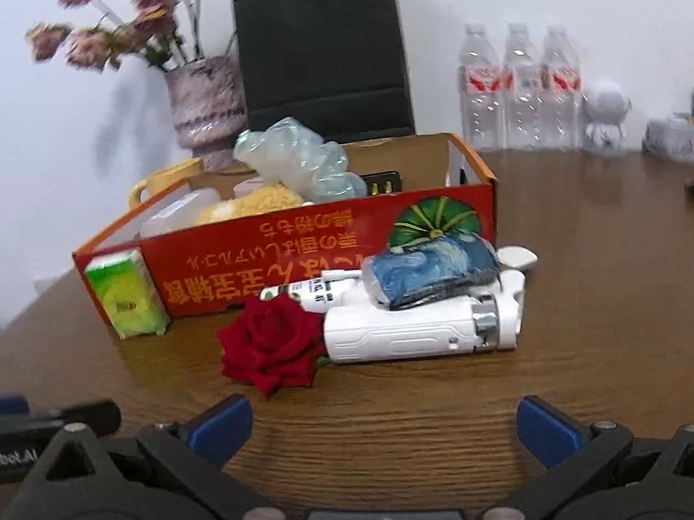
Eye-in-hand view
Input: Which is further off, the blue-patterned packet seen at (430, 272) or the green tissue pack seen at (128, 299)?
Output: green tissue pack
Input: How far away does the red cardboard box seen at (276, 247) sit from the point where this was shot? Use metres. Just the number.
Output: 0.256
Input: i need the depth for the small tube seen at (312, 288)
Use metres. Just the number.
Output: 0.247
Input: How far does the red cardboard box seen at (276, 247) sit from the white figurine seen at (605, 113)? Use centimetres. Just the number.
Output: 59.4
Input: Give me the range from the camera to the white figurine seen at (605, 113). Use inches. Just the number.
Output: 21.8
